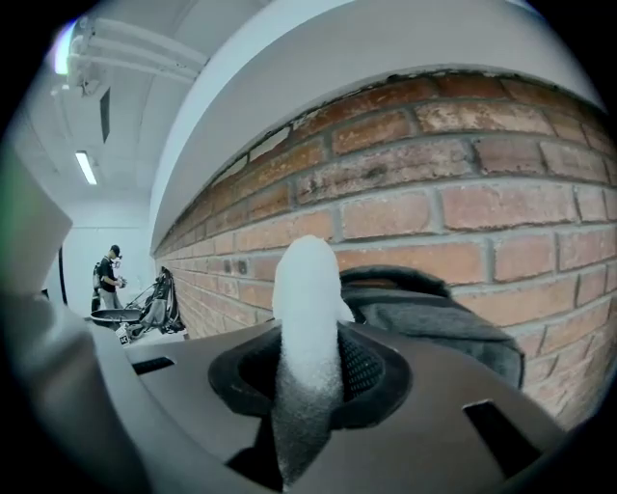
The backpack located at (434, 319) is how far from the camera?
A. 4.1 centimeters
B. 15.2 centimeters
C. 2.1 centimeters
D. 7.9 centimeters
D. 7.9 centimeters
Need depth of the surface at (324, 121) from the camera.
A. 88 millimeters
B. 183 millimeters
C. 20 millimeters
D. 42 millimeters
B. 183 millimeters
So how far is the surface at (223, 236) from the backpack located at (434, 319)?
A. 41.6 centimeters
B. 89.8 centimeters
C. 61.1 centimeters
A. 41.6 centimeters
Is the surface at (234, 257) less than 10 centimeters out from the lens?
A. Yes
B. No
B. No
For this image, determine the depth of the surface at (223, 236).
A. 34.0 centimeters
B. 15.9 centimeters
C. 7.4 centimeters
A. 34.0 centimeters
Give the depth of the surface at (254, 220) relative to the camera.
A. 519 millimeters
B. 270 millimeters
B. 270 millimeters
